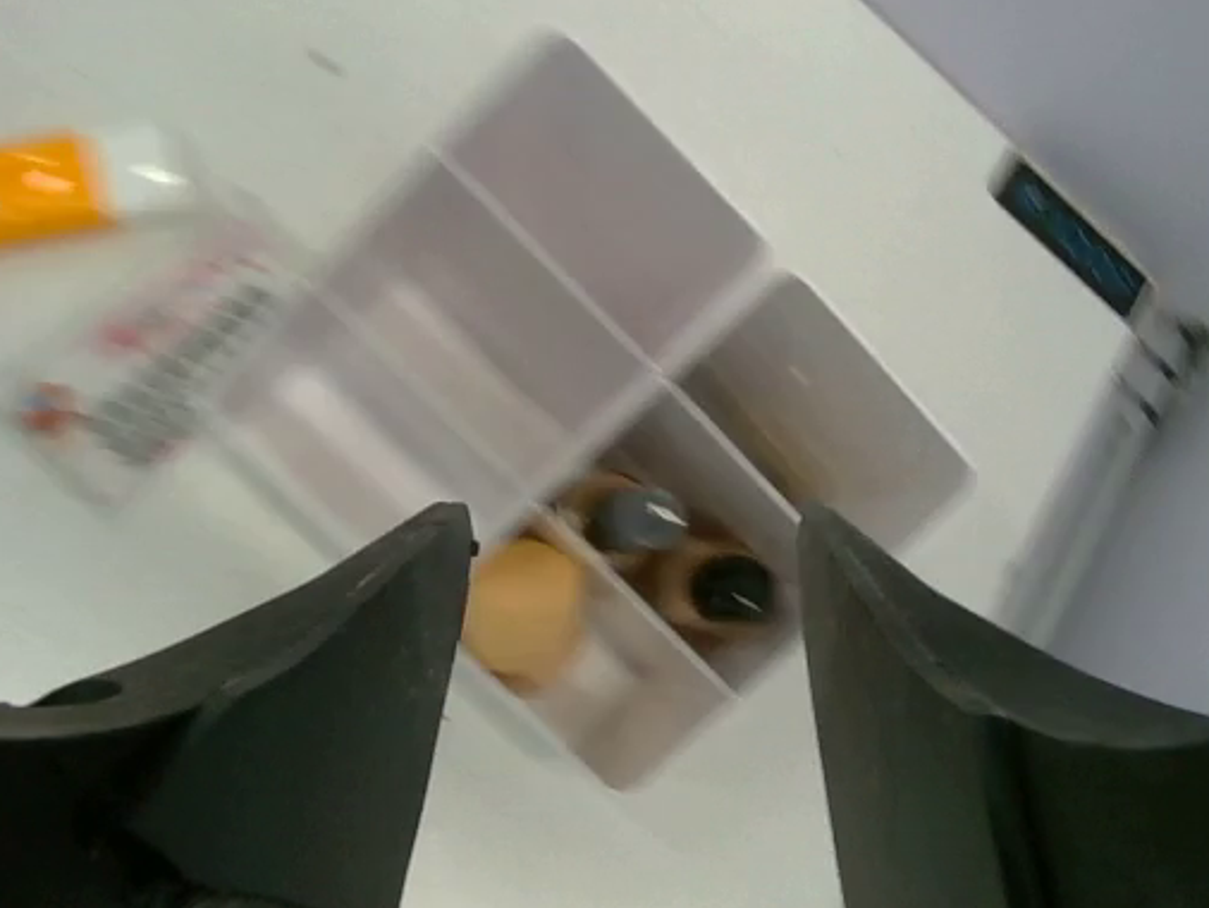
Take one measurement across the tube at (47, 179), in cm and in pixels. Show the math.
Physical size ≈ 3.6 cm
Opposite edges: (38, 136), (59, 237)
Size in pixels = √((59 - 38)² + (237 - 136)²) = 103 px
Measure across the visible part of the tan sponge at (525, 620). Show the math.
Physical size ≈ 5.0 cm
Opposite edges: (515, 687), (538, 539)
Size in pixels = √((538 - 515)² + (687 - 539)²) = 150 px
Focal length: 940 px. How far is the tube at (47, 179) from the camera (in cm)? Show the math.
Depth = focal length × physical size / size in pixels = 940 × 3.6 / 103 = 32.9 cm
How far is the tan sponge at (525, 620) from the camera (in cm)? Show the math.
Depth = focal length × physical size / size in pixels = 940 × 5.0 / 150 = 31.3 cm
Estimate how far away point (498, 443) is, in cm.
37.3
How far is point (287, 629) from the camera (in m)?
0.093
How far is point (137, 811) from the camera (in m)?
0.058
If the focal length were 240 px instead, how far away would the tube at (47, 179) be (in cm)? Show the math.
Depth = focal length × physical size / size in pixels = 240 × 3.6 / 103 = 8.4 cm
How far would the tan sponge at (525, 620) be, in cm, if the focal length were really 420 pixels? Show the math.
Depth = focal length × physical size / size in pixels = 420 × 5.0 / 150 = 14.0 cm
